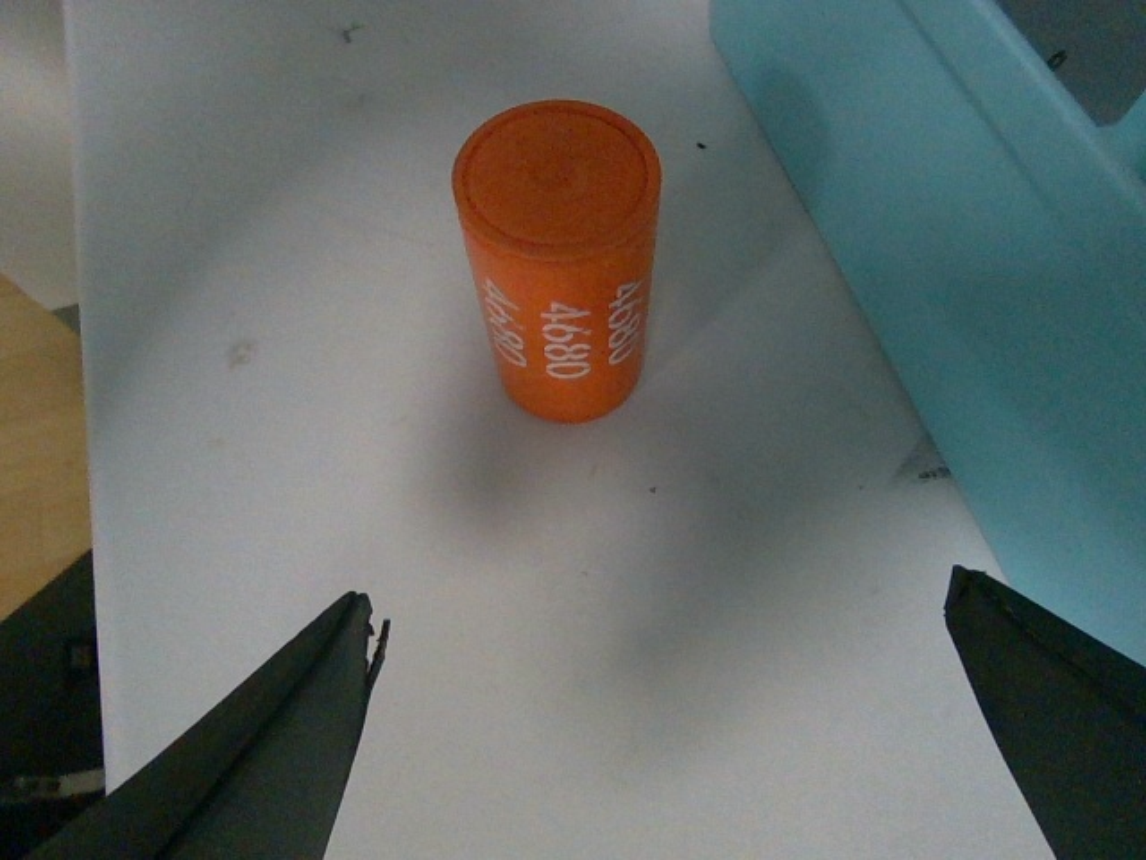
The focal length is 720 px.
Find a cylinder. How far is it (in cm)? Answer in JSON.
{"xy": [557, 257], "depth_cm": 14.8}
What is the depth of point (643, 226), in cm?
15.2
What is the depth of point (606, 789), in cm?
17.7
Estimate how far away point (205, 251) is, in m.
0.246
